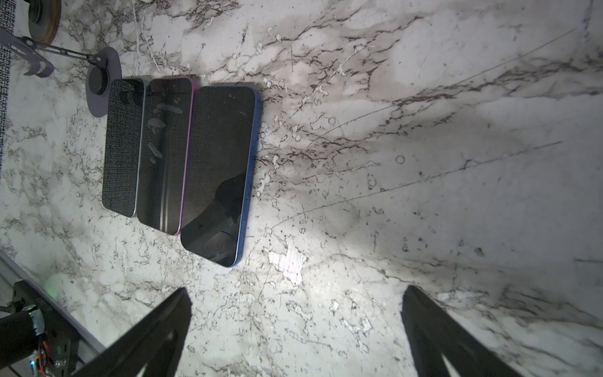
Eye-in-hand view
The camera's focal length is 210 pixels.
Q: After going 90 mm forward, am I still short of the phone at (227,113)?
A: yes
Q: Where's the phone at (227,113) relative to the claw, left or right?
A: left
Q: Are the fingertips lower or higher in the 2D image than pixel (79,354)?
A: higher
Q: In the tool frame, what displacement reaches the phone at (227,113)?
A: left 54 mm, then up 54 mm, then forward 126 mm
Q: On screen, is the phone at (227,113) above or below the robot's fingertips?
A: above
